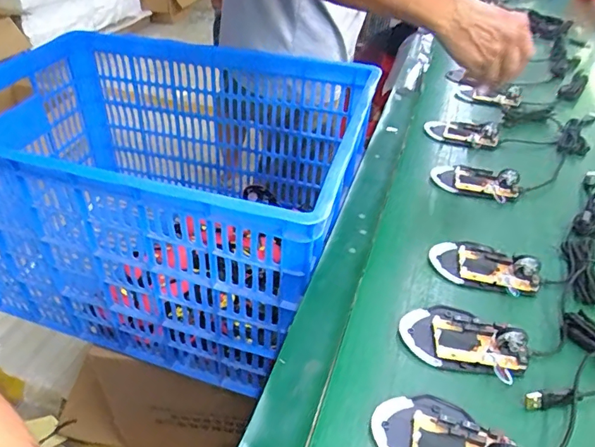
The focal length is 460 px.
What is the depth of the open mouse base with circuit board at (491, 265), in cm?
50.5
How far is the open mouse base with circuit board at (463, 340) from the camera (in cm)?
43.4
